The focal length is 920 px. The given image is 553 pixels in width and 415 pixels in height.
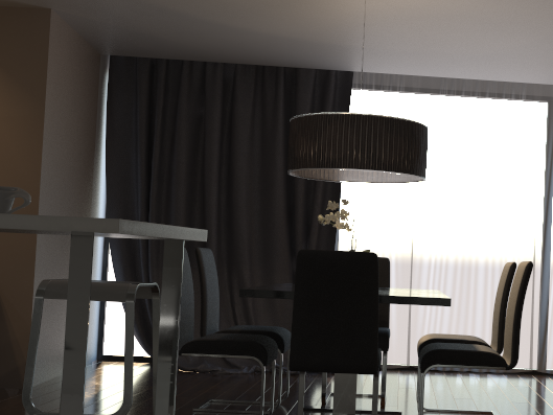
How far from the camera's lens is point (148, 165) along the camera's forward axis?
7986 mm

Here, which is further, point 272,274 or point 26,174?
point 272,274

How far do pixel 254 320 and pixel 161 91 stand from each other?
2053mm

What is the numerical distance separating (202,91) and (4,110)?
1980 millimetres

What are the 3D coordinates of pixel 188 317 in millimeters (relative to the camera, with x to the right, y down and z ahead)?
(-465, 593, 5085)

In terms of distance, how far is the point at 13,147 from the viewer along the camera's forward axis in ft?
20.9

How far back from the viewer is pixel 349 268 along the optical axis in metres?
4.20

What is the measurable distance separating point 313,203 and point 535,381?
2.41m

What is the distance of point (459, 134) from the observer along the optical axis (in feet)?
26.4

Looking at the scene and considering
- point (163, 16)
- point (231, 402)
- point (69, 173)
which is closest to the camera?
point (231, 402)

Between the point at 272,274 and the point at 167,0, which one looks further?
the point at 272,274

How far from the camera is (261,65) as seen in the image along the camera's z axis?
798cm

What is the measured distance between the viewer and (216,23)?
643cm

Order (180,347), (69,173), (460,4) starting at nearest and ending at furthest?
(180,347) → (460,4) → (69,173)

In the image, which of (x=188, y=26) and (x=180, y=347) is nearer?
(x=180, y=347)

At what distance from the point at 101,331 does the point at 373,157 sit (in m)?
3.95

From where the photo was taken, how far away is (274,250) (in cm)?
784

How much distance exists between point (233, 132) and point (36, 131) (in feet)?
6.35

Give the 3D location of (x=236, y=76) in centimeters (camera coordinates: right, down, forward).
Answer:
(-32, -110, 791)

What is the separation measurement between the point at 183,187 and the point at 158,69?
1.01 meters

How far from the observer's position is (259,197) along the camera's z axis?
792 cm

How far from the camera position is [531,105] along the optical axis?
8.00 meters

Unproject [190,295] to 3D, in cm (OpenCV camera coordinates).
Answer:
(-46, 48, 515)
